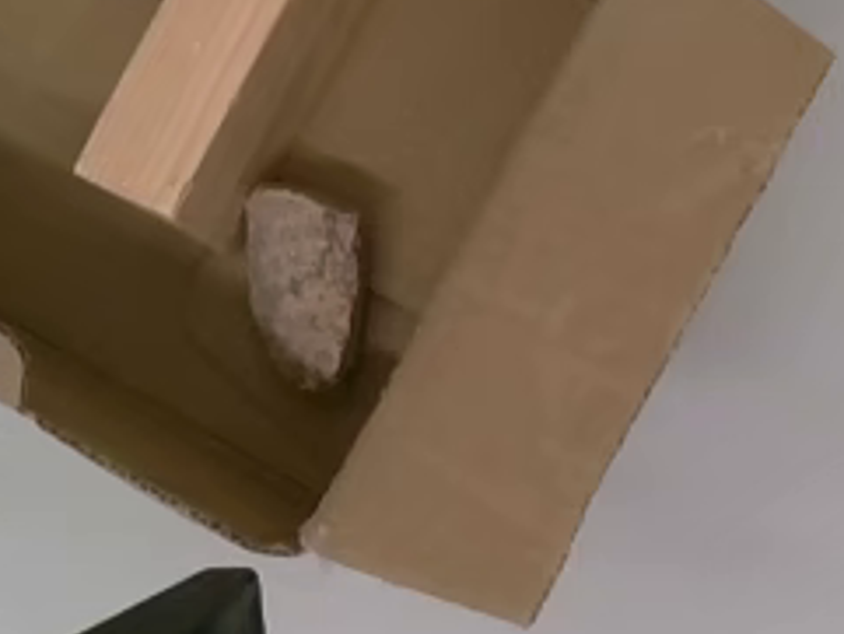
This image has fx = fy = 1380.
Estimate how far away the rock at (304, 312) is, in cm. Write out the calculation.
Physical span ≈ 6.2 cm
Opposite edges: (304, 194), (304, 387)
Apparent span = 387 - 194 = 193 px
Distance from the camera = focal length × physical span / apparent span = 1380 × 6.2 / 193 = 44.3 cm
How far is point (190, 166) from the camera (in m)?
0.413
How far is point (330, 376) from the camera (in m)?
0.446
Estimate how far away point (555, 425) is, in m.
0.327
